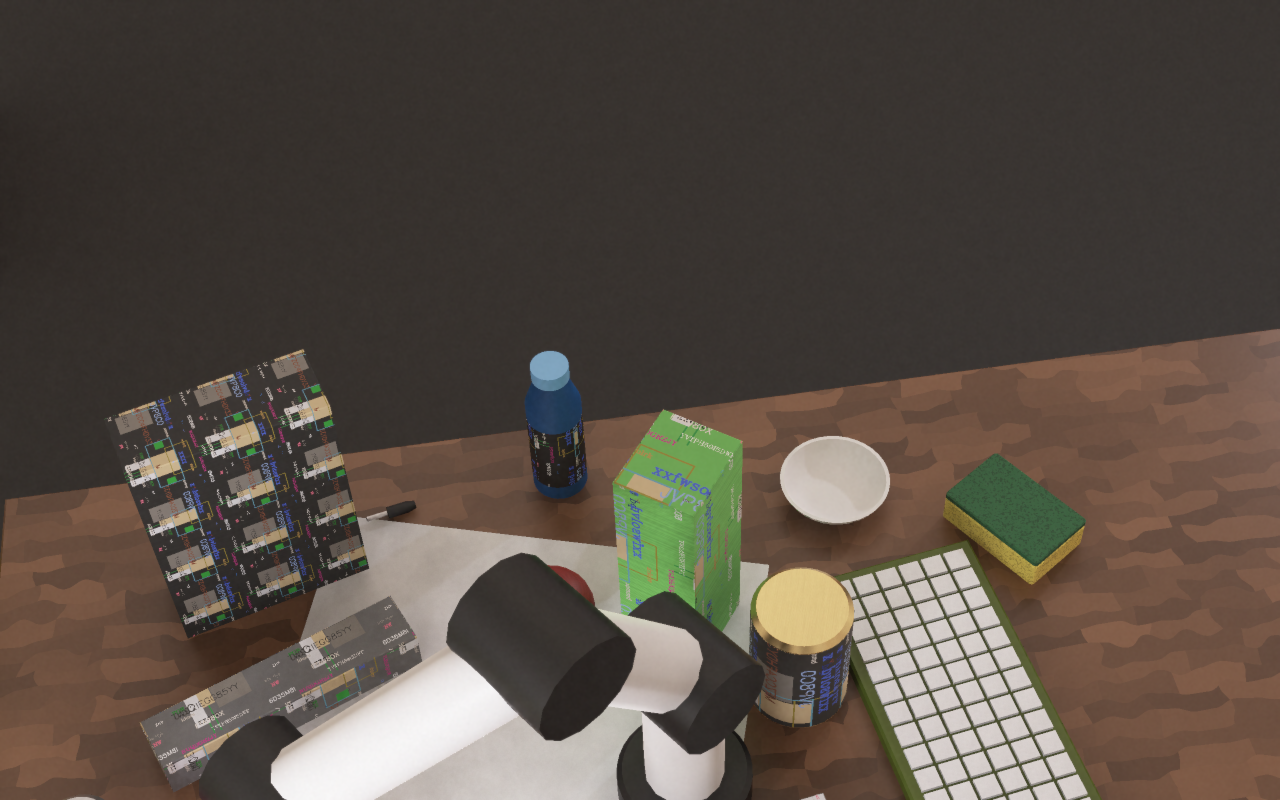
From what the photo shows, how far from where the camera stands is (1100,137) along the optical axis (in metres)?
2.821

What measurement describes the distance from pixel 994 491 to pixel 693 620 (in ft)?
1.207

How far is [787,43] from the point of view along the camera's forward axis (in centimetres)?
298.0

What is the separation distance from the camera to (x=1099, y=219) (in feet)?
8.896

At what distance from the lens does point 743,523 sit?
153.6 cm

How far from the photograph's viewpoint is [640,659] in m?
1.140

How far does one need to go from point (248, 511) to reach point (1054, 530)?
0.619 metres

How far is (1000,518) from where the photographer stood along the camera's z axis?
1492mm

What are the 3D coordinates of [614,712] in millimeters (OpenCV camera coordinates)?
(-19, 235, 1426)

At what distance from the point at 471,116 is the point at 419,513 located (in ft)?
4.730

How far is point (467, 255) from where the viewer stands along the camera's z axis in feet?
8.867

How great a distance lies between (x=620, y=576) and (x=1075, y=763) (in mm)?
356

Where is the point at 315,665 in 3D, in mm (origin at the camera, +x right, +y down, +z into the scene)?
(-242, 198, 1416)

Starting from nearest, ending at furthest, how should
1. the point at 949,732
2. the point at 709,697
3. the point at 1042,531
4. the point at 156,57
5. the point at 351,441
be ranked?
the point at 709,697 < the point at 949,732 < the point at 1042,531 < the point at 351,441 < the point at 156,57

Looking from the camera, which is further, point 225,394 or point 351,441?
point 351,441

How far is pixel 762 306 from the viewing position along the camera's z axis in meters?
2.623
